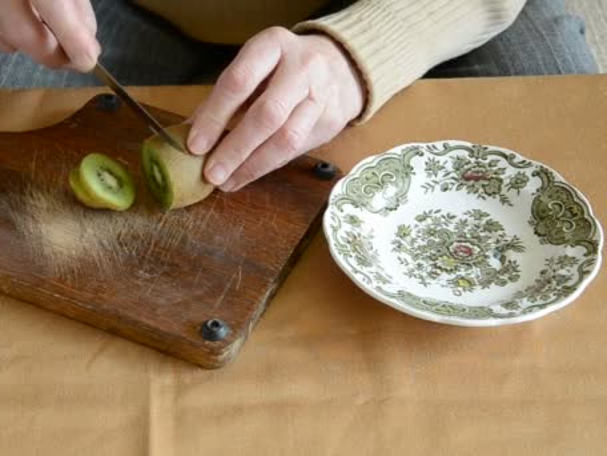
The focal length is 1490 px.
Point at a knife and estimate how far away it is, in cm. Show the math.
Pixel: (135, 106)
Edge pixels: (96, 67), (185, 151)
Apparent size = sqrt((185 - 96)**2 + (151 - 67)**2) = 122 px
Actual size ~ 7.7 cm
Distance = focal length * actual size / apparent size = 1490 * 7.7 / 122 = 94.0 cm
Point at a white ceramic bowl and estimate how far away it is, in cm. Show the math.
Pixel: (462, 234)
Edge pixels: (324, 215), (601, 252)
Apparent size = sqrt((601 - 324)**2 + (252 - 215)**2) = 279 px
Actual size ~ 17.3 cm
Distance = focal length * actual size / apparent size = 1490 * 17.3 / 279 = 92.4 cm
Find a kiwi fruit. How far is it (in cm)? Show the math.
Pixel: (173, 171)
Edge pixels: (156, 135), (189, 204)
Apparent size = sqrt((189 - 156)**2 + (204 - 135)**2) = 76 px
Actual size ~ 4.8 cm
Distance = focal length * actual size / apparent size = 1490 * 4.8 / 76 = 94.1 cm
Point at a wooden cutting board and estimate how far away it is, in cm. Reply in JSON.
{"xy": [108, 250], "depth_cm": 91.1}
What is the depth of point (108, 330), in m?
0.886
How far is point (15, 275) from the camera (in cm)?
89.1
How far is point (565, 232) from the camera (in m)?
0.915
